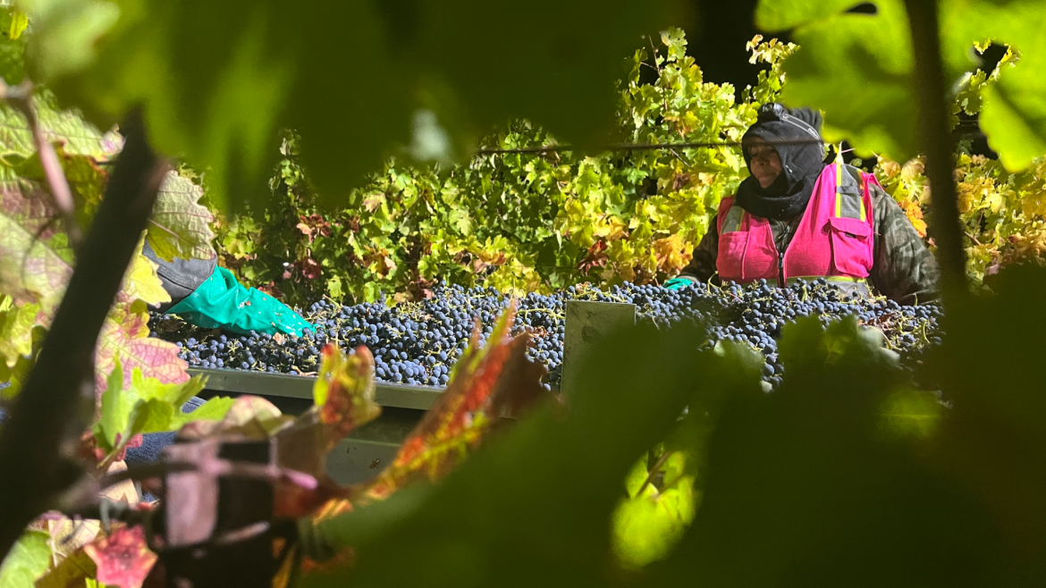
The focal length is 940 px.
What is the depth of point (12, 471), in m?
0.605
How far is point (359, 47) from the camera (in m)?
0.587
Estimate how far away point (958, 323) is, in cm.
56.7
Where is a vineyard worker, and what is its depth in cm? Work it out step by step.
Location: (810, 221)
Edges: (726, 197), (937, 269)
Size in pixels = sqrt((937 - 726)^2 + (269 - 197)^2) = 223 px
True size: about 51.6 cm
Distance = focal length * true size / size in pixels = 940 * 51.6 / 223 = 217.5 cm
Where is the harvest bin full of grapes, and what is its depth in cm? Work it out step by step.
Location: (548, 324)
Edges: (197, 368), (931, 306)
Size in pixels = sqrt((931 - 197)^2 + (368 - 306)^2) = 737 px
True size: about 149.9 cm
Distance = focal length * true size / size in pixels = 940 * 149.9 / 737 = 191.2 cm
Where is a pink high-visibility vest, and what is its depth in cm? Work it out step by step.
Location: (812, 240)
Edges: (715, 264), (871, 214)
Size in pixels = sqrt((871 - 715)^2 + (264 - 214)^2) = 164 px
True size: about 38.5 cm
Distance = focal length * true size / size in pixels = 940 * 38.5 / 164 = 220.7 cm
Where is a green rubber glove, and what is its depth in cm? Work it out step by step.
Location: (237, 307)
Edges: (171, 306), (312, 325)
Size in pixels = sqrt((312 - 171)^2 + (325 - 306)^2) = 142 px
True size: about 31.6 cm
Distance = focal length * true size / size in pixels = 940 * 31.6 / 142 = 209.2 cm
